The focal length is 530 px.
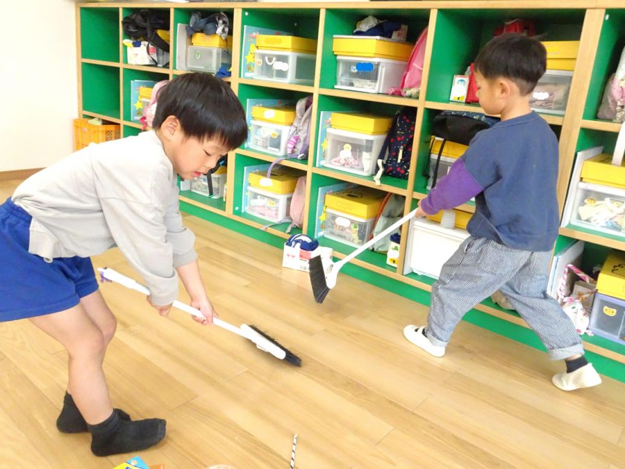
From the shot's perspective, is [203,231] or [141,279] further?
[203,231]

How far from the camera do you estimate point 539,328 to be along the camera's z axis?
1703mm

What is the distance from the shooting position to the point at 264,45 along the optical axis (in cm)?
260

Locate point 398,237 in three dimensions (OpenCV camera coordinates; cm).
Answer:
(36, 1, 228)

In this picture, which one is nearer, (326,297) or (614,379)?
(614,379)

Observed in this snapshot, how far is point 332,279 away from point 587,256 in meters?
1.01

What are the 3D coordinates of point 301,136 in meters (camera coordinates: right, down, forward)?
(-0.05, -0.47, 2.59)

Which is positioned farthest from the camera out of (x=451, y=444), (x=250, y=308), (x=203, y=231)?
(x=203, y=231)

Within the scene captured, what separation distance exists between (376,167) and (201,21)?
1.31 metres

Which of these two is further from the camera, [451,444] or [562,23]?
[562,23]

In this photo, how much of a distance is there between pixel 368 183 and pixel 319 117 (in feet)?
1.34

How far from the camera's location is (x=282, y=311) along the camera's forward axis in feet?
6.52

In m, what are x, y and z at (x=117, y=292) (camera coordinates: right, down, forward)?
(-0.75, 0.22, 2.04)

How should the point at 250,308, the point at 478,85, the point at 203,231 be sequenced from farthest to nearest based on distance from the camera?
the point at 203,231 > the point at 250,308 > the point at 478,85

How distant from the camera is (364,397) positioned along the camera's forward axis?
4.98ft

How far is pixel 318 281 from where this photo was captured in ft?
6.47

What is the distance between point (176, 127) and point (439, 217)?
1290mm

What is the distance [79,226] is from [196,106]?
342 mm

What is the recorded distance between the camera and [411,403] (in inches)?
59.7

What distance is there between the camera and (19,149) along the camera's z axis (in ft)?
11.5

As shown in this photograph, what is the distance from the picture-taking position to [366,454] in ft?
4.26

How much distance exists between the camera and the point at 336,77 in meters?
2.42

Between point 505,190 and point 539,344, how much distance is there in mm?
639
